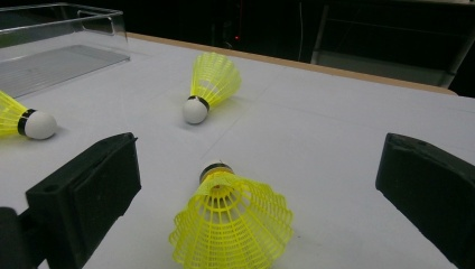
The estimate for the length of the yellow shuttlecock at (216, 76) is 2.9 in.
